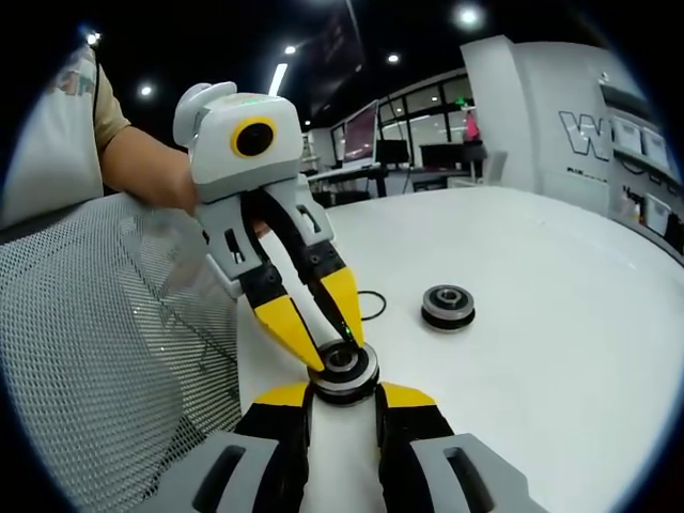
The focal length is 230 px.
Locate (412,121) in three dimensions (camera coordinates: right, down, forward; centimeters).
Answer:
(119.1, -266.5, 323.3)

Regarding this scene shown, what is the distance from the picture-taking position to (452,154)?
2.270m

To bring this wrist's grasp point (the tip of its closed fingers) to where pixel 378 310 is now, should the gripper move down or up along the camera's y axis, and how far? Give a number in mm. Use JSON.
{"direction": "up", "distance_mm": 28}

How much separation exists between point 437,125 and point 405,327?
12.668ft

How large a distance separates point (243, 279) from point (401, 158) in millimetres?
2756

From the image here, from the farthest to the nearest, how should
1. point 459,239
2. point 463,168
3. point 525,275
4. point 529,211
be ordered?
point 463,168
point 529,211
point 459,239
point 525,275

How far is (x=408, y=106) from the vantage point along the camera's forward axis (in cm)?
309.4

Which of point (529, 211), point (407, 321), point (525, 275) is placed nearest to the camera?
point (407, 321)

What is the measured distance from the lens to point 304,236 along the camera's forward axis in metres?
0.141

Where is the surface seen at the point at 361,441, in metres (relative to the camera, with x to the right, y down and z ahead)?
(0.009, 0.088, 0.093)

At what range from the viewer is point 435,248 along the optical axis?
0.973 feet

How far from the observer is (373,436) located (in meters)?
0.095

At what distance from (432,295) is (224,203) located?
168mm

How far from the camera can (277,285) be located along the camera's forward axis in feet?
0.406

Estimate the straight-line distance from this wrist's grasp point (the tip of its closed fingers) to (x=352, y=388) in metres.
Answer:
0.016

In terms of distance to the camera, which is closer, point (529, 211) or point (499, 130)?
point (529, 211)

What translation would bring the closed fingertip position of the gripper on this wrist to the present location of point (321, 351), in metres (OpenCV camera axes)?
(-0.018, -0.013, 0.007)

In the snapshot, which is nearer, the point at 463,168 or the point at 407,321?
the point at 407,321

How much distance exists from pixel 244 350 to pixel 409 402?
13.8 cm

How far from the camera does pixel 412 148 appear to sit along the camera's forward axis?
350.6 centimetres

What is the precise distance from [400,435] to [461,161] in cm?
268.6

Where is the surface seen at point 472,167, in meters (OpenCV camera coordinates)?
(1.363, -1.112, 1.939)

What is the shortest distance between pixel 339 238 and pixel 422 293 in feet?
0.691

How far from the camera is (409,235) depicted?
35.3 cm

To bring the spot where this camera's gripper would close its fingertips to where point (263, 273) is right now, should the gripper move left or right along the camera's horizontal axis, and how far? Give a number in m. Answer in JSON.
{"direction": "left", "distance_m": 0.050}

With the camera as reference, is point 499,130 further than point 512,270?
Yes

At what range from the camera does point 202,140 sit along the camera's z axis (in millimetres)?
90
